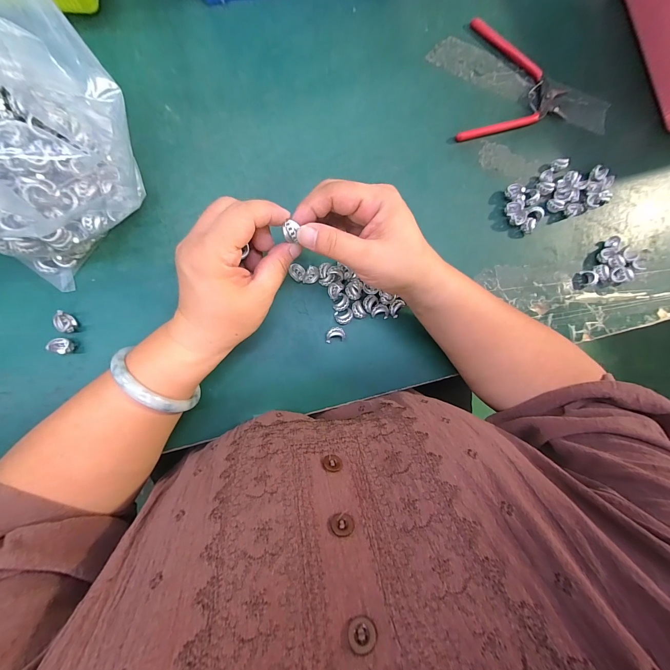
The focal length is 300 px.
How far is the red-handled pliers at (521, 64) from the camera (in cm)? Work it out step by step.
Edge pixels: (478, 17), (478, 138)
Physical size across the line of sight ≈ 13.8 cm
Size in the image = 138 - 17 = 121 px
Depth = focal length * physical size / size in the image = 300 * 13.8 / 121 = 34.2 cm
